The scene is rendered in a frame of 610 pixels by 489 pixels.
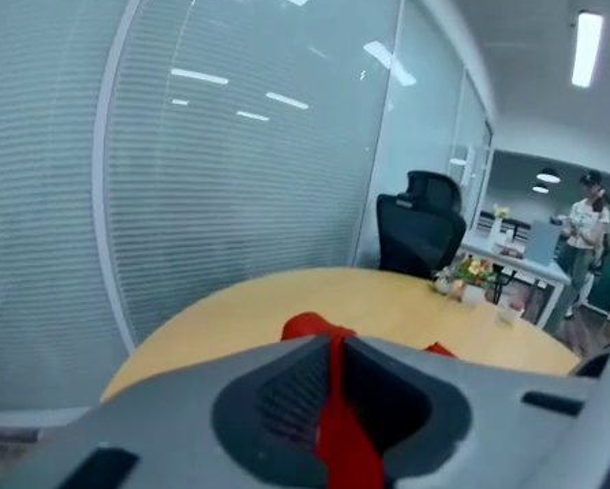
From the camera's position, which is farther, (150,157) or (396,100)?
(396,100)

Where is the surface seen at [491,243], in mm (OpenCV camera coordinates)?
(1667, 16, 1402)

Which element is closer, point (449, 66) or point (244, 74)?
point (244, 74)

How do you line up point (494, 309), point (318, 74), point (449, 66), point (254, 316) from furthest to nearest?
point (449, 66)
point (318, 74)
point (494, 309)
point (254, 316)

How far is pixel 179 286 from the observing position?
0.68 m

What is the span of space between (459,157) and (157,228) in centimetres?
242.9

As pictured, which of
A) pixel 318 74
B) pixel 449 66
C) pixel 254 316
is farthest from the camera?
pixel 449 66

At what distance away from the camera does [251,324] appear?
0.41 metres

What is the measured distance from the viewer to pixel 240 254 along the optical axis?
77.5 cm

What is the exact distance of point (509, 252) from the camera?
1081 millimetres

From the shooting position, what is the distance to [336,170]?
2.897ft

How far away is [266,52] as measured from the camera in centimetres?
53.6

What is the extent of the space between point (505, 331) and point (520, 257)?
1228mm

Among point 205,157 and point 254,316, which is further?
point 205,157

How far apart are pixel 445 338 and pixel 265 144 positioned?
0.79 m

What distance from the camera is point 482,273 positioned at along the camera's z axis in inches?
19.09

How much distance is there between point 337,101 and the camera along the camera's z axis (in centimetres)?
74.9

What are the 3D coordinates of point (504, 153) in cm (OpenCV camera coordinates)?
(346.3, -159.4, 241.2)

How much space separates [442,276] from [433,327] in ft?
0.76

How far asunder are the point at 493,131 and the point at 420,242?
3397mm

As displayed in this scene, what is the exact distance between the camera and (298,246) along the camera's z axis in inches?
36.17

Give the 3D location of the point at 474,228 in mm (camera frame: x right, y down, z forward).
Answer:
(3006, -252, 2932)

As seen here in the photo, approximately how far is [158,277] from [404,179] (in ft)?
4.45
